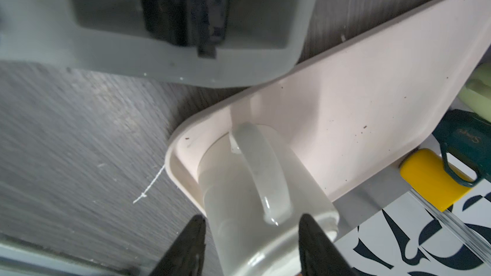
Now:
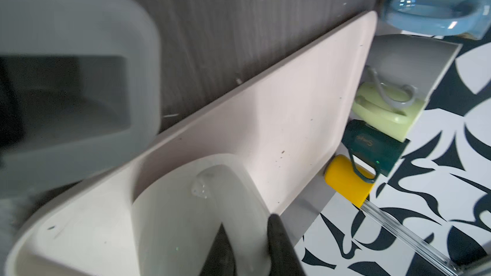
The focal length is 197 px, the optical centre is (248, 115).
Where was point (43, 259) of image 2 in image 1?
[177, 160]
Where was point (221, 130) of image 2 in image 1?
[315, 87]
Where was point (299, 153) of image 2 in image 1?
[381, 134]
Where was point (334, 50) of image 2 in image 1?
[458, 13]
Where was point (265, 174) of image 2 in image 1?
[341, 146]
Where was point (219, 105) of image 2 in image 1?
[322, 60]
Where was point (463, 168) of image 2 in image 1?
out of view
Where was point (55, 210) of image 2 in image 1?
[193, 123]
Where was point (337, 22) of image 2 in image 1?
out of view
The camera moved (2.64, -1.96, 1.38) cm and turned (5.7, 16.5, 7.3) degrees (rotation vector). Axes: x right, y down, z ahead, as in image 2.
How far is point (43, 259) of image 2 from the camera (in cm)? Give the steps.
In image 1: (177, 160)
Lens distortion: small, but non-square pixels can throw off triangulation
Estimated depth ≈ 10.7 cm
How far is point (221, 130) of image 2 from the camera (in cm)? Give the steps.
In image 1: (315, 87)
Lens distortion: small
With the camera's turn undone = (315, 87) rotated by (-5.7, -16.5, -7.3) degrees = (253, 103)
Parallax in x = 253 − 221 = 32 px
Pixels from centre = 253 − 248 = 5 px
Depth = (focal length × move right − pixels from centre × move ahead) / parallax = (197 × 2.64 − 5 × 1.38) / 32 = (520.08 − 6.9) / 32 = 513.18 / 32 = 16.0 cm
